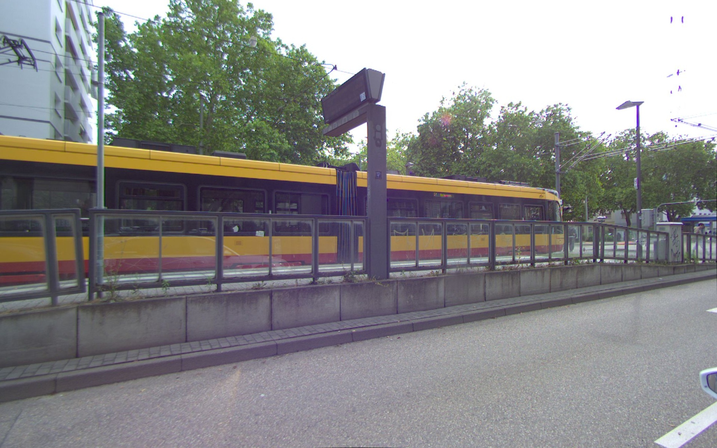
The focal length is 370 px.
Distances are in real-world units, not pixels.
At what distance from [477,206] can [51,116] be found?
102 feet

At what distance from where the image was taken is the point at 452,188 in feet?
47.7

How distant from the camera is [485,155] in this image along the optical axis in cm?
4892

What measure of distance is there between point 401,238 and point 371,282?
7668 mm

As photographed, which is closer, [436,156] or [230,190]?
[230,190]

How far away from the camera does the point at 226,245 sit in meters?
10.1

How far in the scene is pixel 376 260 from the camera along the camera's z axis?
571cm

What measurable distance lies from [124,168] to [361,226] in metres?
6.79

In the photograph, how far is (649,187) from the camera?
68.6m

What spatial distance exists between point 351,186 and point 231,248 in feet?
14.3

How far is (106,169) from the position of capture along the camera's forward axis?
871 cm

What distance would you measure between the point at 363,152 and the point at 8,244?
7966mm

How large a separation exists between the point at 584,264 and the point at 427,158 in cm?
4574

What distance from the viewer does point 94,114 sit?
3916mm

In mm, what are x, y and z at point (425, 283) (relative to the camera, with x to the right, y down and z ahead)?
(1065, 895, 6070)

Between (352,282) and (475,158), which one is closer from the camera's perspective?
(352,282)

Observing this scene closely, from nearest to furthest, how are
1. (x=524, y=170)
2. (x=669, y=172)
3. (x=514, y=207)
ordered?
1. (x=514, y=207)
2. (x=524, y=170)
3. (x=669, y=172)

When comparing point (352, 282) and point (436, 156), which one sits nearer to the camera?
point (352, 282)

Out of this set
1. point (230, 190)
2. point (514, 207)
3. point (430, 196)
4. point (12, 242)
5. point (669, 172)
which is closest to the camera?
point (12, 242)

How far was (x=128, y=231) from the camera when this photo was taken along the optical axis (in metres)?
8.86

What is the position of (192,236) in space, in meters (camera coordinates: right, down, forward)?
(-4.44, 0.25, 9.66)

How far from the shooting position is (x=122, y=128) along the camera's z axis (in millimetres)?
27341

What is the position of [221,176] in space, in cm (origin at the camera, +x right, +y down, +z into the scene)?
(-380, -131, 998)
